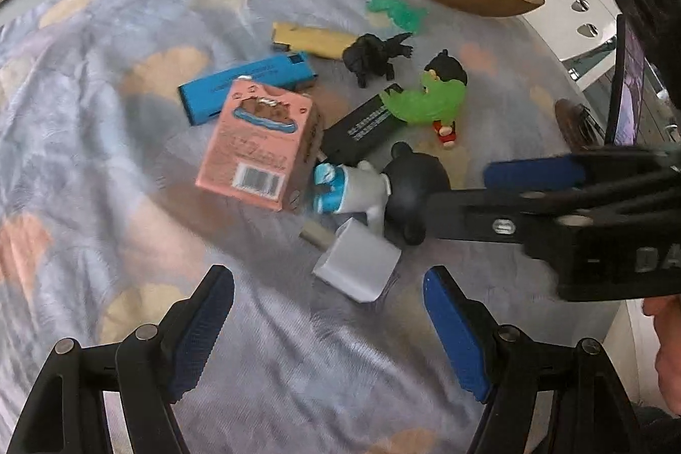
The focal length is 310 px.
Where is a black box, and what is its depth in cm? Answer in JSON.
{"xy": [364, 127], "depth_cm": 17.0}
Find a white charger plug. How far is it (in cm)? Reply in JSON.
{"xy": [357, 260], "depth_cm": 12.7}
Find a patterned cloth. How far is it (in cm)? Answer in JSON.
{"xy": [76, 203], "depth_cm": 12.1}
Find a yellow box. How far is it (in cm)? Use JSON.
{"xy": [314, 38], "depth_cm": 18.8}
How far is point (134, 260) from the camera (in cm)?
12.3
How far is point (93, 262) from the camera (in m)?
0.115
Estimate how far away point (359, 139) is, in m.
0.166
